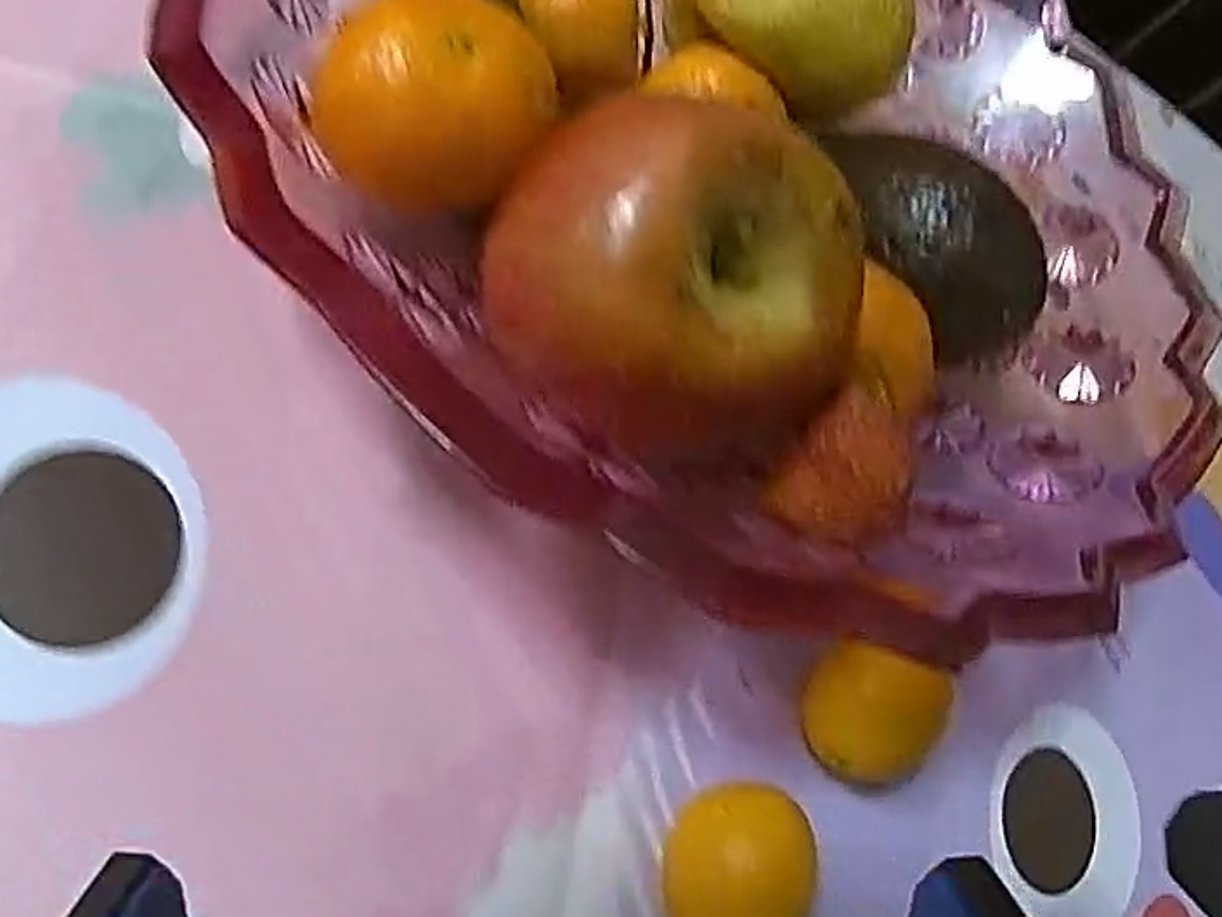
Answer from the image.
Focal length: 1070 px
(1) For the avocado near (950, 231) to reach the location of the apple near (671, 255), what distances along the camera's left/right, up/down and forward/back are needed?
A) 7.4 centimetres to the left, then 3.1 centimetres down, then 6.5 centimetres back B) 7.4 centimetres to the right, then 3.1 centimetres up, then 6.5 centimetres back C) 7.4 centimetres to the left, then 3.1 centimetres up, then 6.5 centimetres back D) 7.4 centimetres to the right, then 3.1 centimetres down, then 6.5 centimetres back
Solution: A)
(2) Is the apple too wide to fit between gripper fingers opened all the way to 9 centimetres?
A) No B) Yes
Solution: A)
